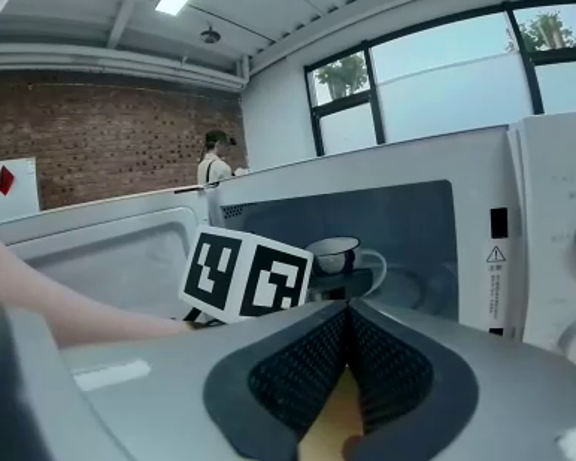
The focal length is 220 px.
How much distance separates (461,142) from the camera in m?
0.114

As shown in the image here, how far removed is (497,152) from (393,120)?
2.620m

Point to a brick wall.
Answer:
(69, 139)

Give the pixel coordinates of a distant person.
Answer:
[220,160]

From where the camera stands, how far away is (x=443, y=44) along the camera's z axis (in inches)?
59.04

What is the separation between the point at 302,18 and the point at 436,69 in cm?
173.5

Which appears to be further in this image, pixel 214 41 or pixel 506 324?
pixel 214 41

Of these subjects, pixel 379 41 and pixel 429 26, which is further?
pixel 379 41

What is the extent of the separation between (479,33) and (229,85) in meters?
3.352

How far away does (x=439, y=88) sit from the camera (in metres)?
1.713

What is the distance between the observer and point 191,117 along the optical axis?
2886mm

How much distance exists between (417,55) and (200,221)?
2809 millimetres

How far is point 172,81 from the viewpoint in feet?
8.518

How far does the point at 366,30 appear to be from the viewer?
6.232 ft

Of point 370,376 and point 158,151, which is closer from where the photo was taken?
point 370,376

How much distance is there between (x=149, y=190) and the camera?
263.3 centimetres

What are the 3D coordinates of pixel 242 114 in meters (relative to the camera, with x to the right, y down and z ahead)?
(-0.813, -1.847, 3.441)

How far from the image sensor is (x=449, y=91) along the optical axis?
1649 millimetres

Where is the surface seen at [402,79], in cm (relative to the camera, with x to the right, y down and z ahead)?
(121.4, -170.2, 194.8)
